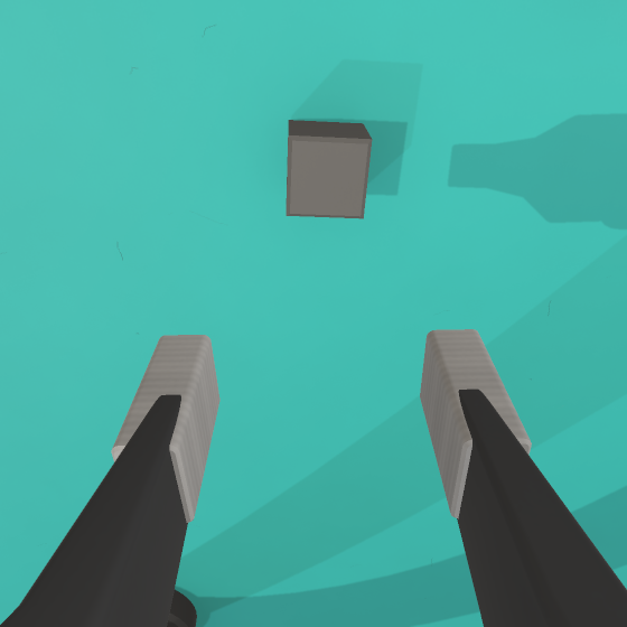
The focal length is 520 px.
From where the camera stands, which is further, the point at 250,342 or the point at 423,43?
the point at 250,342

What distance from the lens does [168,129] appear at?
0.215m

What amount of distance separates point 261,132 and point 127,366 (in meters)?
0.141

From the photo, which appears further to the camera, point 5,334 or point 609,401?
point 609,401

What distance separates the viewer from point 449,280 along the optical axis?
25.6 cm

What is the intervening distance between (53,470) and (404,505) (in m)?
0.219

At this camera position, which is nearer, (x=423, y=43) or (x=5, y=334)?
(x=423, y=43)

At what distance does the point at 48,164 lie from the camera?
0.220 meters

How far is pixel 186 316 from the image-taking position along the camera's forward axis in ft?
0.857

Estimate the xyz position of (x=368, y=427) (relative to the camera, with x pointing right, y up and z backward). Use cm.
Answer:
(3.2, -6.6, -30.5)

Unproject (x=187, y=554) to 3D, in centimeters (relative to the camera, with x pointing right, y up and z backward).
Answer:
(-8.6, -16.5, -35.9)

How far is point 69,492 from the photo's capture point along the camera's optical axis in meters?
0.323

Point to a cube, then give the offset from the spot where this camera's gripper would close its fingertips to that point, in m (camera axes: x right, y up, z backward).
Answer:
[327, 169], offset (0.004, 0.064, -0.094)

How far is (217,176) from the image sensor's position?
0.226 m

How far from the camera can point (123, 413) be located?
292 mm

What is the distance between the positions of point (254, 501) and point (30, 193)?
21.9 cm

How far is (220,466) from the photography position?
317 mm

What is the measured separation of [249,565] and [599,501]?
0.792 ft
